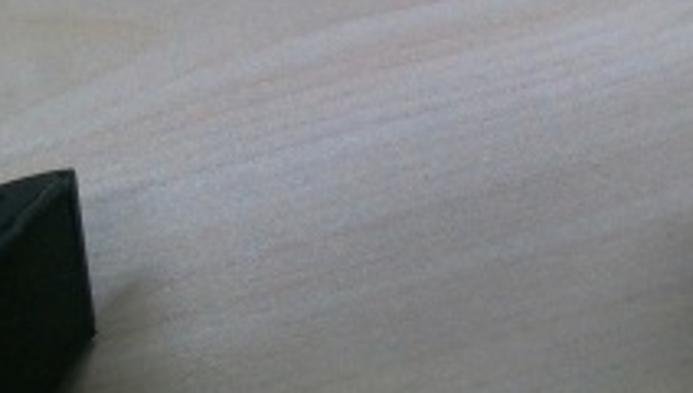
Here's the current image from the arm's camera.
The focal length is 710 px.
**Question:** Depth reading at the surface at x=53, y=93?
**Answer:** 12 cm

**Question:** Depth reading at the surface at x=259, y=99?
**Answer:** 12 cm

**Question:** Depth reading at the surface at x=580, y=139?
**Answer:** 11 cm

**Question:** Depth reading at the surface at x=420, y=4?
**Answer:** 12 cm

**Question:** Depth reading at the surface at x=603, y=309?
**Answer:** 10 cm

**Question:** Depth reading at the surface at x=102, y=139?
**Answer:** 11 cm

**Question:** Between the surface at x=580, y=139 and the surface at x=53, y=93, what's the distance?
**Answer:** 9 cm

